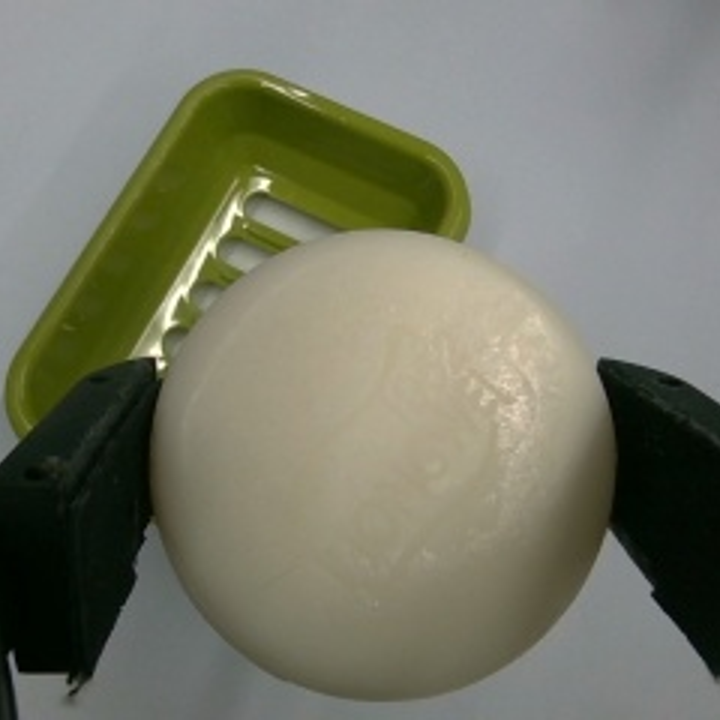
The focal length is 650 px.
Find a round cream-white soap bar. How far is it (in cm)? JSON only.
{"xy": [382, 442], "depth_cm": 7.9}
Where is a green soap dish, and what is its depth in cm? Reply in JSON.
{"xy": [271, 169], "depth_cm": 21.9}
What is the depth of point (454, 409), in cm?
8.0
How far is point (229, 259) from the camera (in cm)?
21.4
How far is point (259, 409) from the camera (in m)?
0.081
